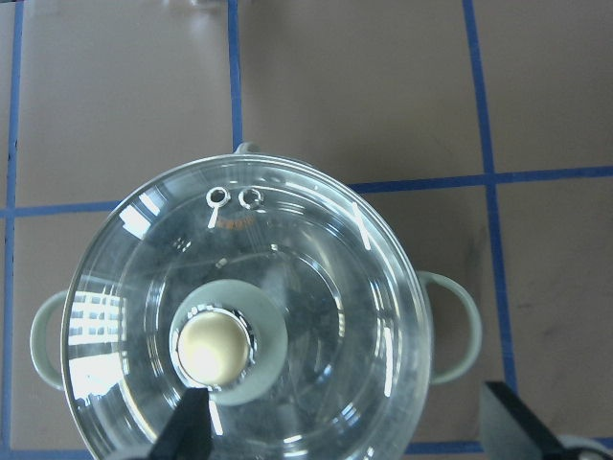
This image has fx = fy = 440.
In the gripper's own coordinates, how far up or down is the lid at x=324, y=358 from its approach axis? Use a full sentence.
The up/down offset of the lid at x=324, y=358 from the tool axis, in the gripper frame, is 6.5cm down.

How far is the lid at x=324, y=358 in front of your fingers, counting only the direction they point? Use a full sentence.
In the pointing direction, the distance still to close between the jaws and the lid at x=324, y=358 is 19.6cm.

